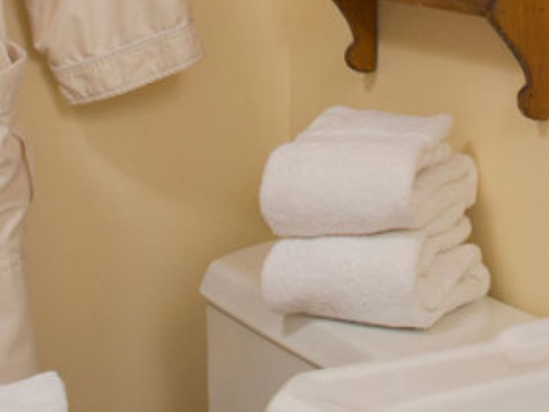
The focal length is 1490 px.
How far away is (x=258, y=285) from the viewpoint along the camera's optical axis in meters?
1.83

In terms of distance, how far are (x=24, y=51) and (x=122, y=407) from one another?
0.53 meters

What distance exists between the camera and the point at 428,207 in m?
1.65

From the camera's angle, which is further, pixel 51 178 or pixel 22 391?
pixel 51 178

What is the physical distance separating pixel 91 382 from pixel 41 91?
1.33ft

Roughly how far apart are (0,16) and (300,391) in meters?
0.71

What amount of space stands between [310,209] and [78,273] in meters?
0.47

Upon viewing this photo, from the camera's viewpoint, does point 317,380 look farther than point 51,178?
No

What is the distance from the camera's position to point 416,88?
1894mm

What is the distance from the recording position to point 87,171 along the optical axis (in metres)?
1.98

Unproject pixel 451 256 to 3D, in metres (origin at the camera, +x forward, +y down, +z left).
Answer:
(1.71, 0.06, -0.20)

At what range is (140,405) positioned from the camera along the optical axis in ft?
6.87

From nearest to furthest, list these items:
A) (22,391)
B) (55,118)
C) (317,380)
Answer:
(317,380)
(22,391)
(55,118)

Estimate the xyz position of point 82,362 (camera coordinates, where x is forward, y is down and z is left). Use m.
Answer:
(2.03, 0.21, 0.25)

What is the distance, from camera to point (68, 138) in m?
1.95

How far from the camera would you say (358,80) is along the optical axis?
6.56 feet

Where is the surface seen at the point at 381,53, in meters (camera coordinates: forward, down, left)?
(1.95, -0.20, -0.14)

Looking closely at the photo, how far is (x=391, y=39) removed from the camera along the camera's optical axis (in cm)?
193

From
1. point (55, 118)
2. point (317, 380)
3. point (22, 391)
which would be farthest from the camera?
point (55, 118)

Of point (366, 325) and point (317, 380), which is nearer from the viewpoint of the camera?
point (317, 380)

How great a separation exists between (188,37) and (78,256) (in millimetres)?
331

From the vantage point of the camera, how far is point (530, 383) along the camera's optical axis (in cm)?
134

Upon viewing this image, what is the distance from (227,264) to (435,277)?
350mm
